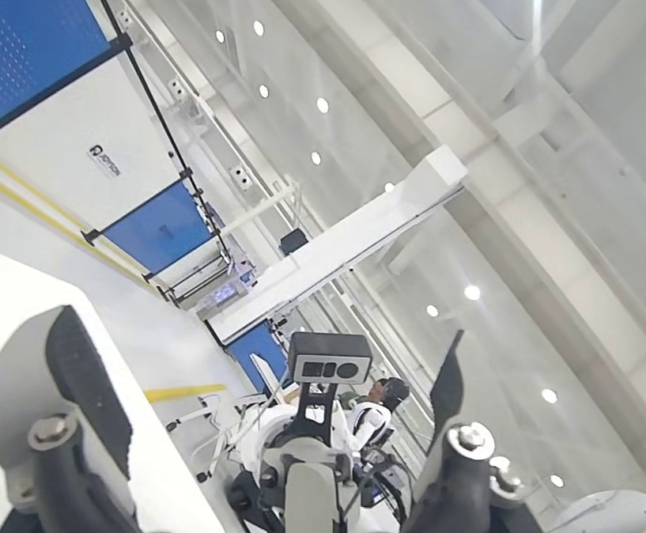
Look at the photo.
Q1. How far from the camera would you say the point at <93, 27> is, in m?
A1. 2.044

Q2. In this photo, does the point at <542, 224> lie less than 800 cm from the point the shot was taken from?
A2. yes

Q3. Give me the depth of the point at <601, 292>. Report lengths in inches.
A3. 231.8

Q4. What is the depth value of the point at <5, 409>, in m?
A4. 0.079

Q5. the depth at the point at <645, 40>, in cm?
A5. 478.9

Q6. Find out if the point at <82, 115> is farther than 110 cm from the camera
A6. yes

